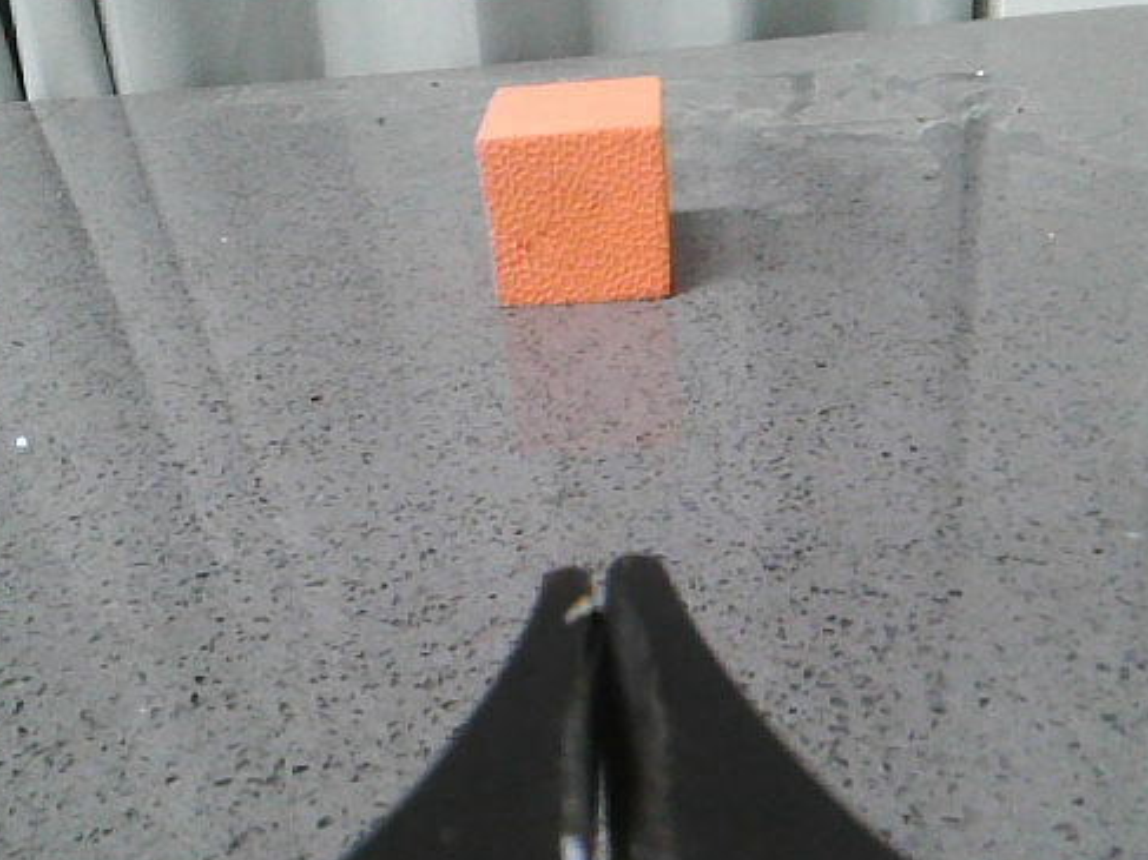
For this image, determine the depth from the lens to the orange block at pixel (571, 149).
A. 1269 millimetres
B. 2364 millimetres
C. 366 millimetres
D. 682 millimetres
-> C
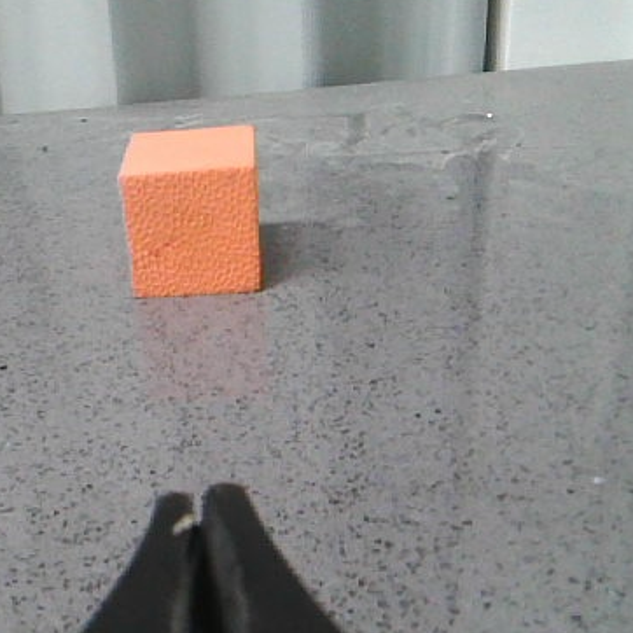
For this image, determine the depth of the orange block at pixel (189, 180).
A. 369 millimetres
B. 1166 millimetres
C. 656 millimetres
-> A
